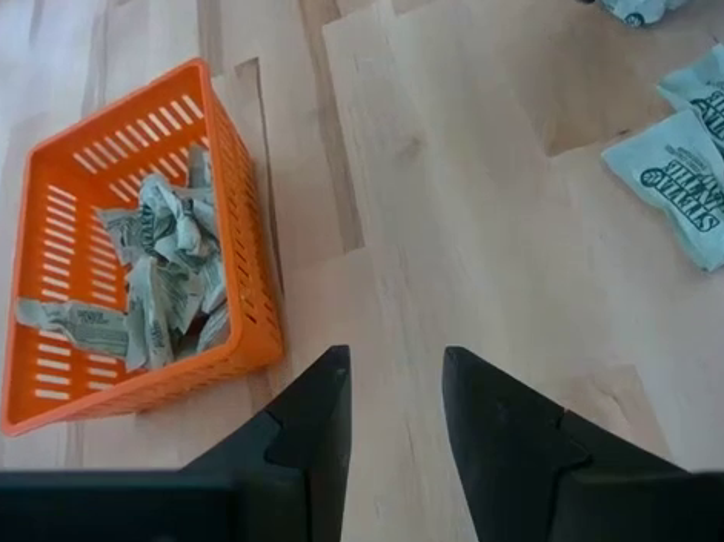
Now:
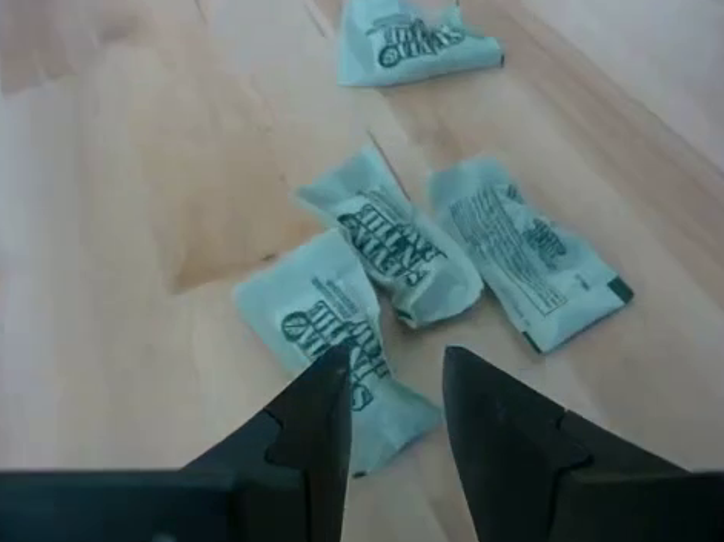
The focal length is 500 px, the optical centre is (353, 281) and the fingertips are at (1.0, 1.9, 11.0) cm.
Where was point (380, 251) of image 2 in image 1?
out of view
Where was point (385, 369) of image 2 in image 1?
out of view
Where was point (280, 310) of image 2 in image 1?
[639, 167]
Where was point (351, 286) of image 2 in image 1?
[700, 151]
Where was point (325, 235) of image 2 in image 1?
[678, 115]
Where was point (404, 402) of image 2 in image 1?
out of view
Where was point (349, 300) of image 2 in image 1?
[699, 160]
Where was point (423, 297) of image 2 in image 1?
out of view
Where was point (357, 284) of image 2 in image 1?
[705, 150]
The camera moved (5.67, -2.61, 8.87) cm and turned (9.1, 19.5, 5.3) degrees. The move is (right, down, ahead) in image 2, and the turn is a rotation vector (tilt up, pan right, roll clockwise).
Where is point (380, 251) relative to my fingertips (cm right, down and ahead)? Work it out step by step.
In image 1: out of view, so can't triangulate
Estimated depth ~ 13.8 cm
Right of the camera = (x - centre x) * depth / focal length = (380 - 353) * 13.8 / 500 = 0.7 cm
Down from the camera = (y - centre y) * depth / focal length = (251 - 281) * 13.8 / 500 = -0.8 cm
Offset = (right, down, depth) - fingertips = (0.7, -0.8, 13.8) - (1.0, 1.9, 11.0) = (-0.3, -2.7, 2.8) cm
Would the fingertips close on that exact spot? no
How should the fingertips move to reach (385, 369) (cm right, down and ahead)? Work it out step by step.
In image 1: out of view, so can't triangulate
Estimated depth ~ 12.1 cm
Right of the camera = (x - centre x) * depth / focal length = (385 - 353) * 12.1 / 500 = 0.8 cm
Down from the camera = (y - centre y) * depth / focal length = (369 - 281) * 12.1 / 500 = 2.1 cm
Offset = (right, down, depth) - fingertips = (0.8, 2.1, 12.1) - (1.0, 1.9, 11.0) = (-0.2, 0.2, 1.1) cm
Would the fingertips close on that exact spot? maybe
